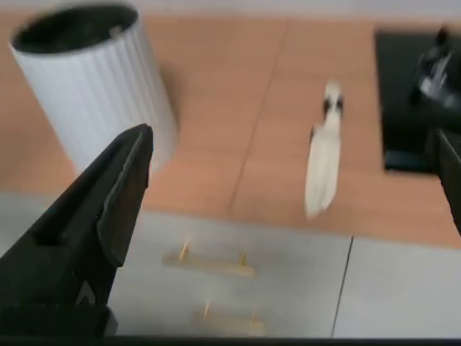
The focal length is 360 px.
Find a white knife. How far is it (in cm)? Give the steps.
Location: (325, 161)
Opposite edges: (309, 149), (339, 151)
Size in pixels = √((339 − 309)² + (151 − 149)²) = 30 px
Real size ≈ 4.2 cm
Distance = focal length × real size ÷ size in pixels = 360 × 4.2 ÷ 30 = 50.4 cm
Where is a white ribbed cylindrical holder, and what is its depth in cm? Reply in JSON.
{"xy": [96, 82], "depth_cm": 37.9}
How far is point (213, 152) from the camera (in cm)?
54.0
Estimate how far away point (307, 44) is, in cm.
75.4
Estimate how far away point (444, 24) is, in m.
0.788
